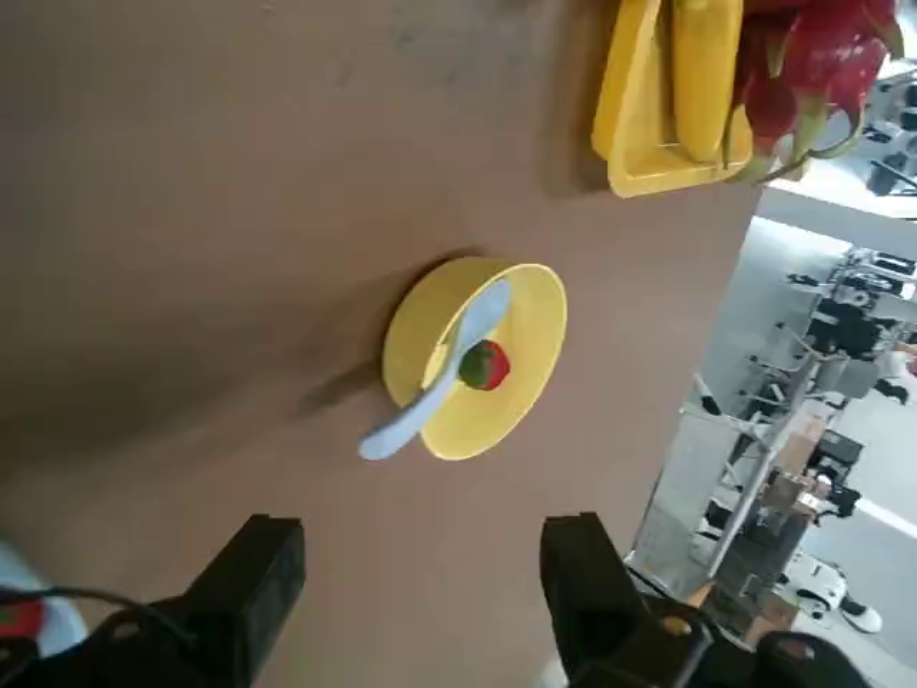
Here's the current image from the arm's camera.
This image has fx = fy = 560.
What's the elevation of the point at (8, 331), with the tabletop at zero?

0.0 in

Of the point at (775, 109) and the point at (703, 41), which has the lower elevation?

the point at (703, 41)

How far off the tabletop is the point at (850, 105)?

4.3 in

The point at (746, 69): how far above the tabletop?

1.6 in

